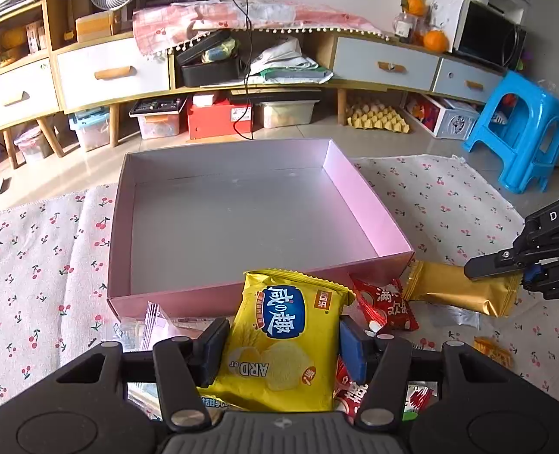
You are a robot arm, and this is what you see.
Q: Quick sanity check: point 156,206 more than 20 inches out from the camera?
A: No.
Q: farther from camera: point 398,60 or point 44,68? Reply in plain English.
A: Ranking point 398,60 and point 44,68 by depth, the farther comes out as point 398,60.
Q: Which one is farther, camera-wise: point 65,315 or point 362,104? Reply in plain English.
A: Measured from the camera, the farther of point 65,315 and point 362,104 is point 362,104.
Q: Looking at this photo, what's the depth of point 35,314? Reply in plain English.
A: The camera is separated from point 35,314 by 8.8 inches.
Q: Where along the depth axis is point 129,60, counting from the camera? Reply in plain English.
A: Along the camera's viewing axis, point 129,60 is 31.9 inches out.
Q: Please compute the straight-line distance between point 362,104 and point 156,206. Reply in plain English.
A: distance from point 362,104 to point 156,206 is roughly 48.5 inches
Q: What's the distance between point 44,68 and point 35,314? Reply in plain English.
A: The segment joining point 44,68 and point 35,314 has a length of 36.1 inches.
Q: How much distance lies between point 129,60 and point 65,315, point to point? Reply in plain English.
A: The distance of point 129,60 from point 65,315 is about 34.3 inches.
